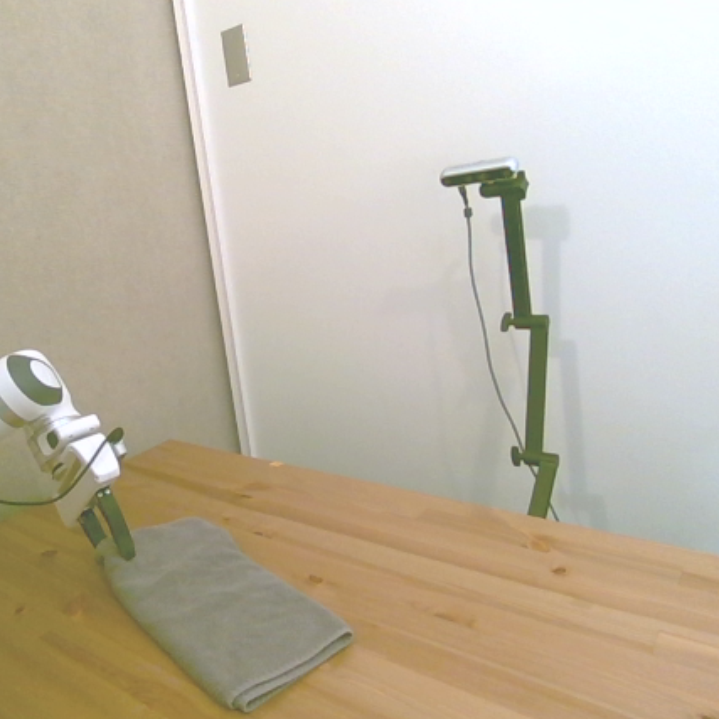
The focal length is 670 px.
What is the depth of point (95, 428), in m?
0.940
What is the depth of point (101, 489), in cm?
92.3
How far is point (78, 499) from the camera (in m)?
0.958
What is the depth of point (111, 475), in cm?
90.4
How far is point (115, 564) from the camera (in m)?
0.971
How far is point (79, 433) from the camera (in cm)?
92.4
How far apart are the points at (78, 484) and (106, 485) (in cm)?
4.6
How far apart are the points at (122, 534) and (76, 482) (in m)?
0.102
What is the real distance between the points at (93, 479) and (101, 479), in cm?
1.4
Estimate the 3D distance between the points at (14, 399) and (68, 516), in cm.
21.9
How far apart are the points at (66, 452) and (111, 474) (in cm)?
7.6
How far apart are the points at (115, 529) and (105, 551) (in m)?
0.081
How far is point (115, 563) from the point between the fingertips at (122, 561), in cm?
3.4
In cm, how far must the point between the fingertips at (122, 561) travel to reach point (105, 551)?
4.4
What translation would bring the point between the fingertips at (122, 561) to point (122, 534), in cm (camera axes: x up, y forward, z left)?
4.5, -2.7, -0.6
